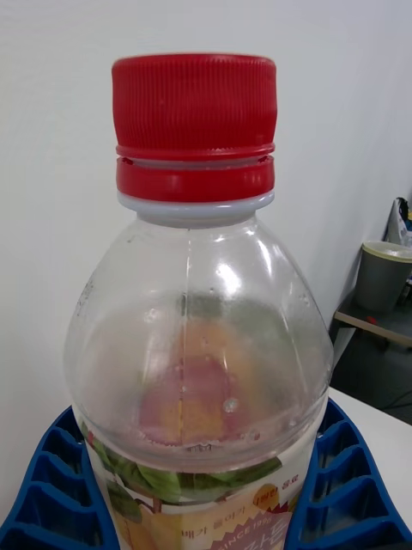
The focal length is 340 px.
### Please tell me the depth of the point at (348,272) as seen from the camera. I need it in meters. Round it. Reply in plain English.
The camera's distance to the point at (348,272) comes out to 1.23 m.

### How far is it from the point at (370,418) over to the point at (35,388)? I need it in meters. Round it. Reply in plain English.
The segment joining the point at (370,418) and the point at (35,388) has a length of 0.61 m.

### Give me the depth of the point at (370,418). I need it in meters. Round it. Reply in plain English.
The point at (370,418) lies at roughly 0.63 m from the camera.

